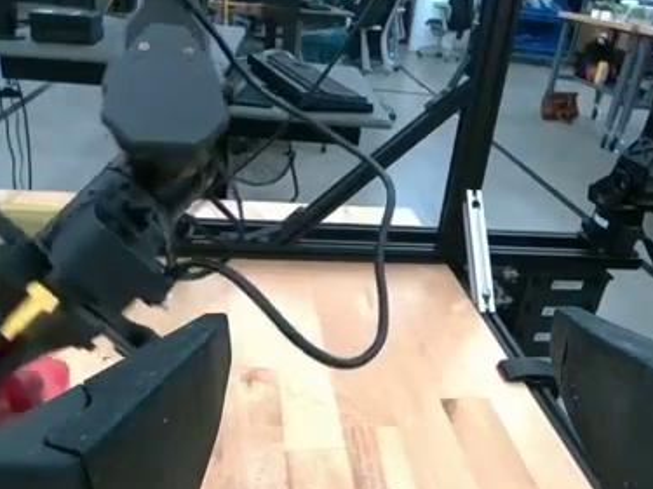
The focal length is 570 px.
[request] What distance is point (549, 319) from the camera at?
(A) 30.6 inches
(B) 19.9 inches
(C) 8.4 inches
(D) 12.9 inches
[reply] A
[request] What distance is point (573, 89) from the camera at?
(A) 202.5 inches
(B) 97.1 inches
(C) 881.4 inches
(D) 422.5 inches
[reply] A
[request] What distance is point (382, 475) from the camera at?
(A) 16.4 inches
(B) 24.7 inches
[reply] A
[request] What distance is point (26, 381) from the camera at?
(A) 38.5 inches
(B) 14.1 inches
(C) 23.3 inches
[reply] B
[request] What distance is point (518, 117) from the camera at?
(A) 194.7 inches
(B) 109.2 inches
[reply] A
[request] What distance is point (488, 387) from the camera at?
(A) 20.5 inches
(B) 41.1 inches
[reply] A
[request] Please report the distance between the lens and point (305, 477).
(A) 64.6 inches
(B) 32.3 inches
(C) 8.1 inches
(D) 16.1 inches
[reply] D
